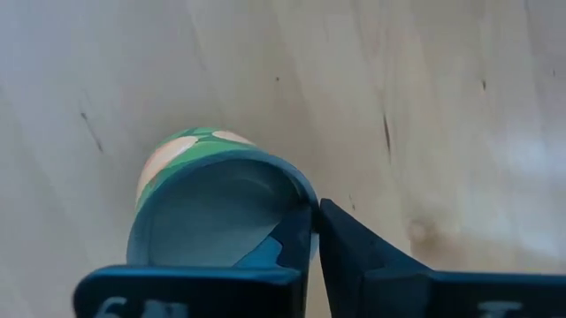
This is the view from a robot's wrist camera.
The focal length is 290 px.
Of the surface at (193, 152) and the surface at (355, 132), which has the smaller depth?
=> the surface at (193, 152)
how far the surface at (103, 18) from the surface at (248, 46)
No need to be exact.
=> 75 millimeters
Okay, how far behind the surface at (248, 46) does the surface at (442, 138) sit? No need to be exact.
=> 41 millimeters
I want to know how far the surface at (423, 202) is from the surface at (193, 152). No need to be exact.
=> 172 millimeters
